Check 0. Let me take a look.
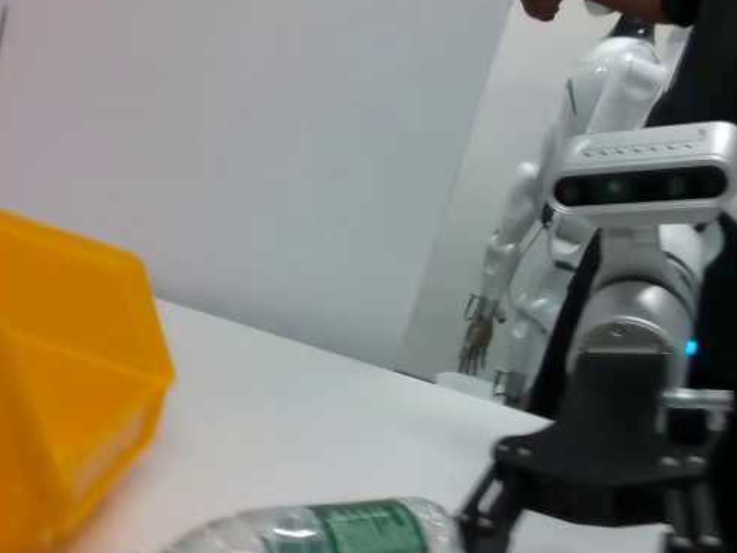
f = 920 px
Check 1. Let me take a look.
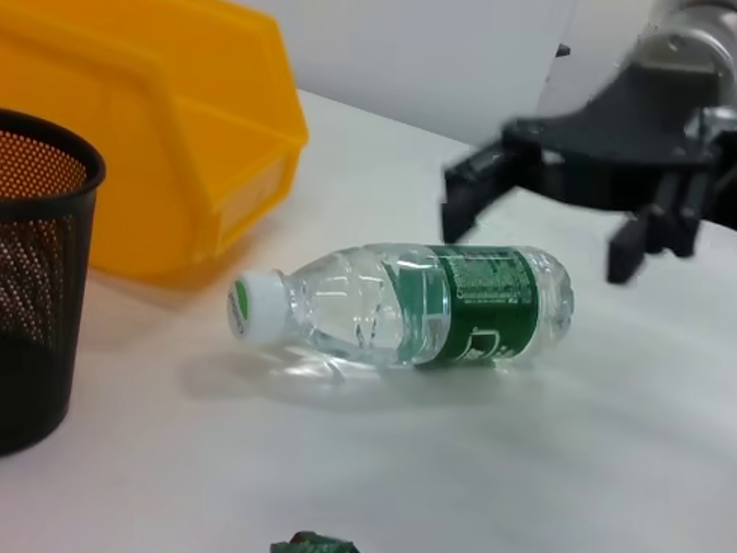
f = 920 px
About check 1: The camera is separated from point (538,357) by 50 centimetres.
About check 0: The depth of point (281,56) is 78 centimetres.
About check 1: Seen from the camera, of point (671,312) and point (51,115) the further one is point (671,312).
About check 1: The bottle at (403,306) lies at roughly 42 centimetres from the camera.
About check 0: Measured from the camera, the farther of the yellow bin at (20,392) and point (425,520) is point (425,520).
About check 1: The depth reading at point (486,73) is 83 centimetres.
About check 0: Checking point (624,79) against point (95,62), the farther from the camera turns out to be point (624,79).
